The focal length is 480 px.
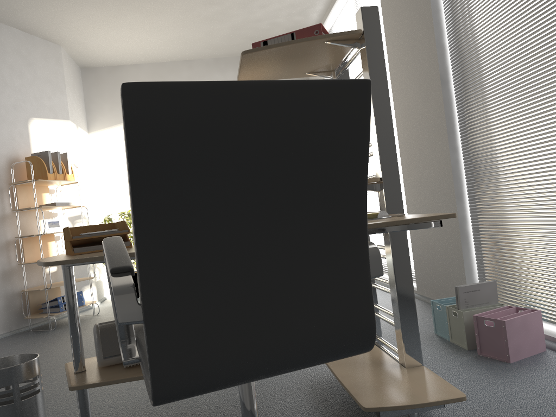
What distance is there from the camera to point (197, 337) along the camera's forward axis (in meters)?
0.91

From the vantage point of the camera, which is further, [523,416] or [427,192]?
[427,192]

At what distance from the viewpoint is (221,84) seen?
0.86m

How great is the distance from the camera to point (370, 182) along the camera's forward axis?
6.30 ft

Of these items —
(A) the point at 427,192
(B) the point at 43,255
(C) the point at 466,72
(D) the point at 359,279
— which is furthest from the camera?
(B) the point at 43,255

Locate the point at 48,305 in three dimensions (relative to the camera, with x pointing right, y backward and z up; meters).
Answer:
(-2.18, -4.56, -0.92)

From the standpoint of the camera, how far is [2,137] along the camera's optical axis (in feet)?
15.0

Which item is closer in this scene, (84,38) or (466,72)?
(466,72)

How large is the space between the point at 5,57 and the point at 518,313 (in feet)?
16.2

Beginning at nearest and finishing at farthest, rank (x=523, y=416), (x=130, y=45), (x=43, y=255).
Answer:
1. (x=523, y=416)
2. (x=43, y=255)
3. (x=130, y=45)

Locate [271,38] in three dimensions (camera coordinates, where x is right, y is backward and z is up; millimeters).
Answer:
(-29, -2052, 723)

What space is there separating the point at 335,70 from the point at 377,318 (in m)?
1.23

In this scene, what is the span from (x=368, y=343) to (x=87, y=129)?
5.95 meters

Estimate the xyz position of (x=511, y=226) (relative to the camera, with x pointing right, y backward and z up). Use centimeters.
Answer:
(127, -263, -10)

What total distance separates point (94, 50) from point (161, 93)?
5530 millimetres

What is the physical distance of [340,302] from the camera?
102 cm

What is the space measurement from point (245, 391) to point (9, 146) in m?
4.41

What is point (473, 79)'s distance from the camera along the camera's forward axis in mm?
2822

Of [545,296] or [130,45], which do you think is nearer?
[545,296]

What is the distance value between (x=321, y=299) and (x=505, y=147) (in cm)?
203

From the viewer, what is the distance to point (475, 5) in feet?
8.95

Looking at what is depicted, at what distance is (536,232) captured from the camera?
243 centimetres

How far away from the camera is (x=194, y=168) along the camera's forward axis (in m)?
0.87
